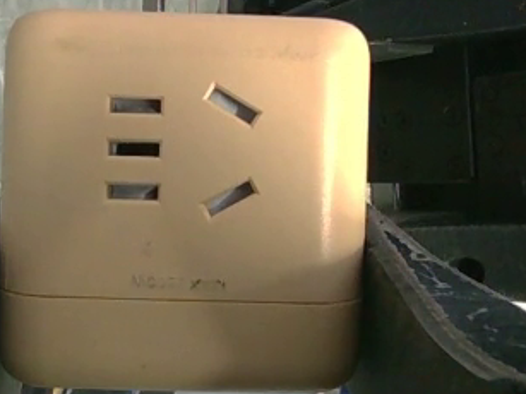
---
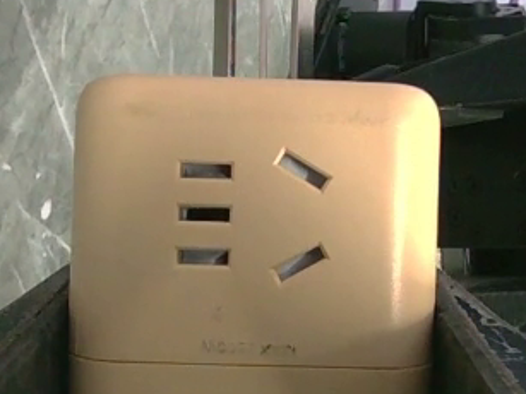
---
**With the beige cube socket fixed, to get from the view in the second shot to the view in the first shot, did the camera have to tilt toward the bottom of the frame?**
yes

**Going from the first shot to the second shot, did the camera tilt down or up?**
up

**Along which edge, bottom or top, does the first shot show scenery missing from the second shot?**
bottom

